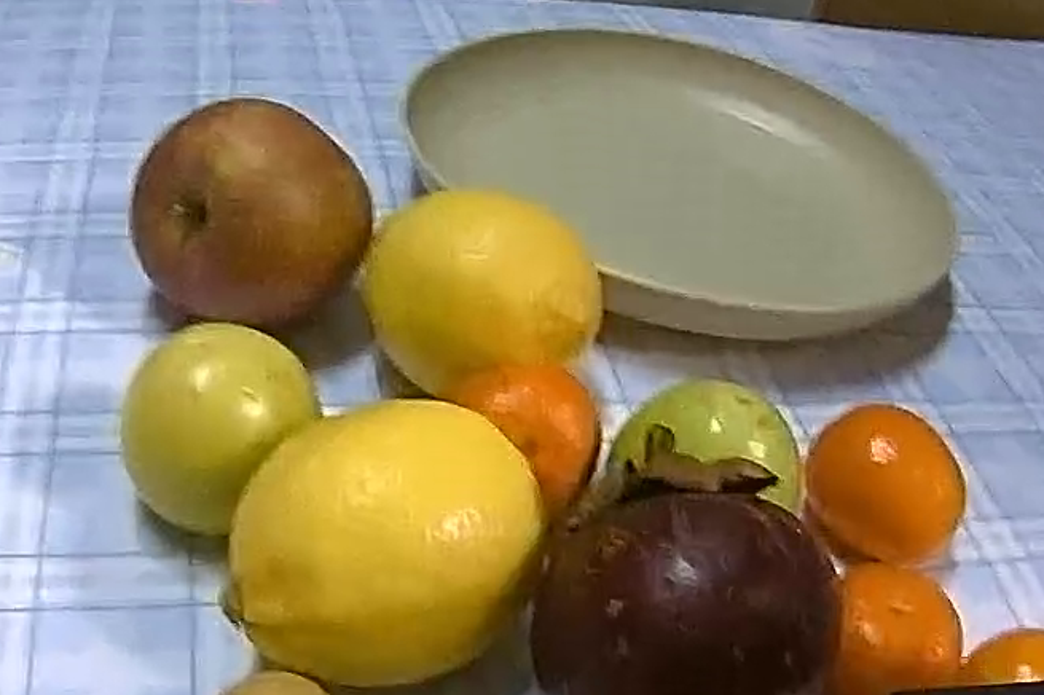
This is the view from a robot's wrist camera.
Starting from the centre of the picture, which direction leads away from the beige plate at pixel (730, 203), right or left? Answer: left
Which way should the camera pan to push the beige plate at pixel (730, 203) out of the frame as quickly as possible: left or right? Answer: left
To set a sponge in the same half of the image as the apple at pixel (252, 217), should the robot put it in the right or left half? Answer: left
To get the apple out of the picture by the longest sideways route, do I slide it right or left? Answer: right
